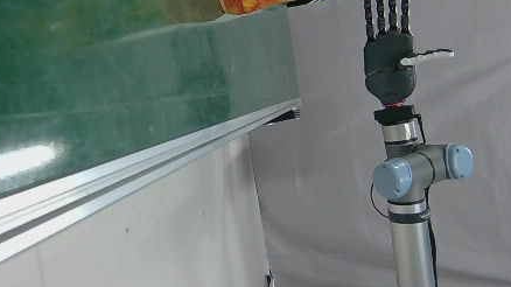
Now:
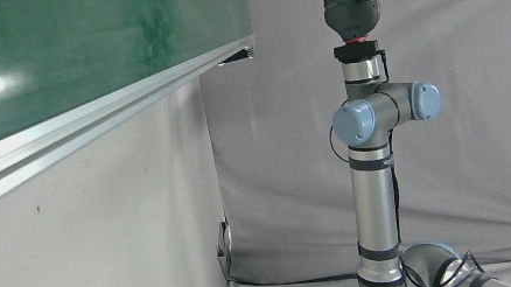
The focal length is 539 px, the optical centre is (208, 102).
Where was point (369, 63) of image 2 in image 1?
[406, 126]
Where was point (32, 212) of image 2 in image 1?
[122, 232]
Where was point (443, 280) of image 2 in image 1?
out of view
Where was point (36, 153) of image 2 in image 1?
[187, 149]
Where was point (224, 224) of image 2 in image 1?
[269, 278]
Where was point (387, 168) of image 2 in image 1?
[424, 222]
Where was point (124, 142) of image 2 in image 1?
[188, 186]
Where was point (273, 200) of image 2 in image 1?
[316, 256]
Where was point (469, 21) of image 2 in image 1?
[503, 91]
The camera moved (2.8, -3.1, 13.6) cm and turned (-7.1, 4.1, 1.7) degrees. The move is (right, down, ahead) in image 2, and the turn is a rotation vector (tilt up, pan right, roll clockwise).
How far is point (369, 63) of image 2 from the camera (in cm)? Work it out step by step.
Match in image 1: (406, 126)
Lens distortion: small
With the camera's turn undone = (406, 126) rotated by (7.1, -4.1, -1.7) degrees = (363, 54)
Parallax in y = 54 - 63 = -9 px, too small to triangulate
Depth by eye: about 107.9 cm
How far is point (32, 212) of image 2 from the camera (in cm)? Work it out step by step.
Match in image 1: (122, 232)
Lens distortion: small
With the camera's turn undone = (122, 232) rotated by (7.1, -4.1, -1.7) degrees = (87, 167)
Parallax in x = 87 - 32 = 55 px
Pixels from centre = 87 - 208 = -121 px
Depth = (focal length * move right - pixels from centre * move ahead) / parallax = (539 * 2.8 - (-121) * 13.6) / 55 = (1509.2 - (-1645.6)) / 55 = 3154.8 / 55 = 57.4 cm
